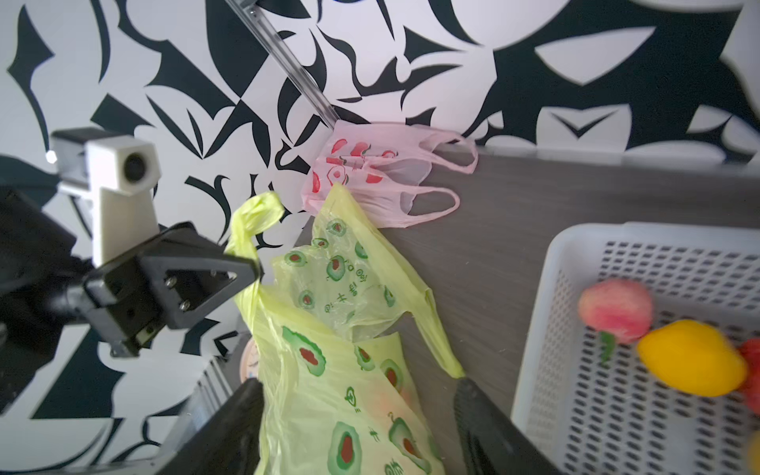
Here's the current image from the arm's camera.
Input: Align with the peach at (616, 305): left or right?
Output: Right.
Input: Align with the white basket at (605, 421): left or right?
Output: Right.
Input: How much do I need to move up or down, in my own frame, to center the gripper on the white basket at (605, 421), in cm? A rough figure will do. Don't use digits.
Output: Down by twenty-two centimetres.
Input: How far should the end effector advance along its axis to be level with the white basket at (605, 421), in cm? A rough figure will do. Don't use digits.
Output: Twelve centimetres.
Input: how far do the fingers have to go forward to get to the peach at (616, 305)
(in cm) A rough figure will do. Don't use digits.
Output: Seventeen centimetres.
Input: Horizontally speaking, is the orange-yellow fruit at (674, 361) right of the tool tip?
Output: Yes.
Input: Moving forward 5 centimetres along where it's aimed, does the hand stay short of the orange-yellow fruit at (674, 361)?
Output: Yes.
